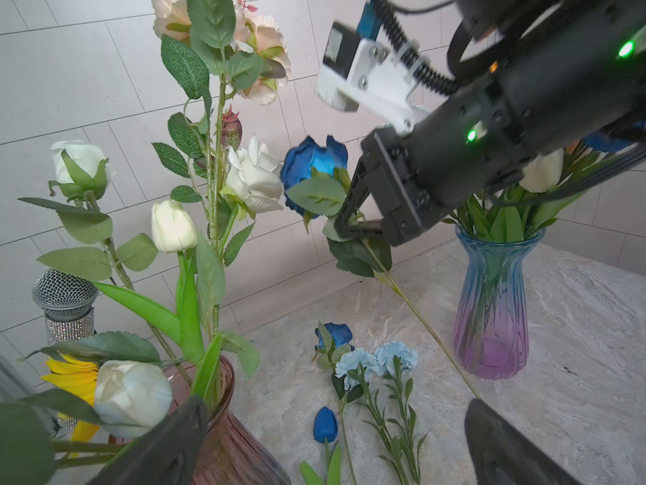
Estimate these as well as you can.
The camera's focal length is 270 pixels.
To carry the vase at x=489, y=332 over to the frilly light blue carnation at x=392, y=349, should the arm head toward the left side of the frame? yes
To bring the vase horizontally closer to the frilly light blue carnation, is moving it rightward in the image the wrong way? yes
